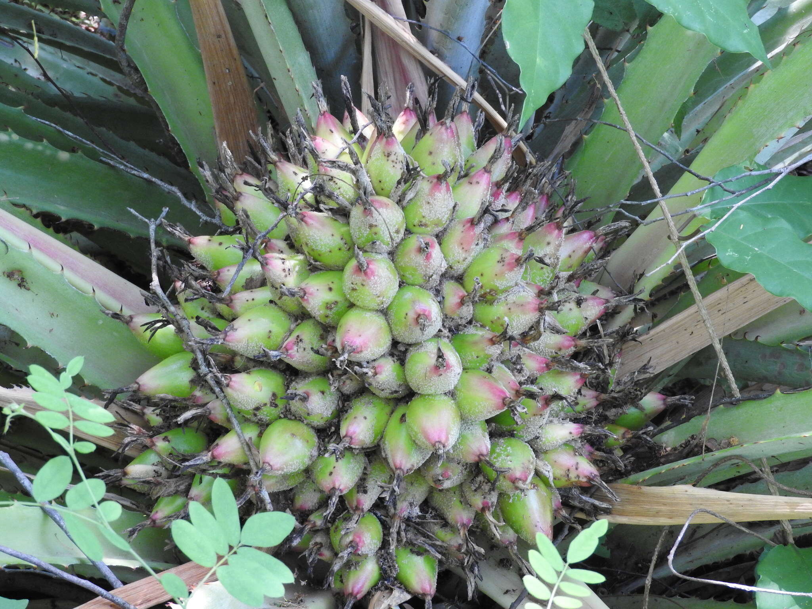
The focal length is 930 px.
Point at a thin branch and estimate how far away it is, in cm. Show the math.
Location: (665, 213)
Edges: (587, 27), (736, 395)
Size in the image = √((736 - 587)² + (395 - 27)²) = 397 px
True size ≈ 17.5 cm
Distance = focal length · true size / size in the image = 930 · 17.5 / 397 = 41.0 cm
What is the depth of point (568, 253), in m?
0.414
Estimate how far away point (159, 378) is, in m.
0.390
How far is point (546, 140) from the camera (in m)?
0.519
